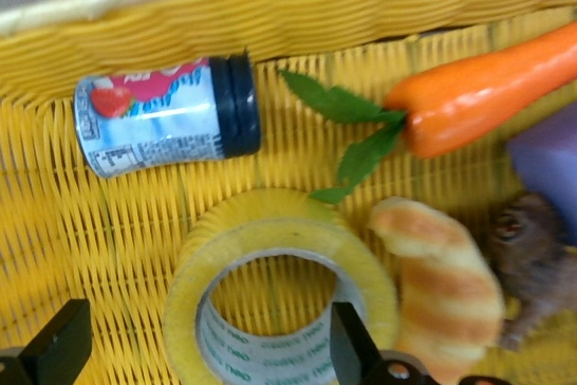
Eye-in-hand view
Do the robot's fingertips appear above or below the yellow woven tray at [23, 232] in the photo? below
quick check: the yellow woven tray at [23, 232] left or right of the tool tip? left
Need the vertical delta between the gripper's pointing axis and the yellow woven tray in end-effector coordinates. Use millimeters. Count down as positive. -17
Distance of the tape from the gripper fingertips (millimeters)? 68
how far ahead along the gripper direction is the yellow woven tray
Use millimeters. 53
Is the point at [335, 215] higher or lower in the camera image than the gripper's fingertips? higher
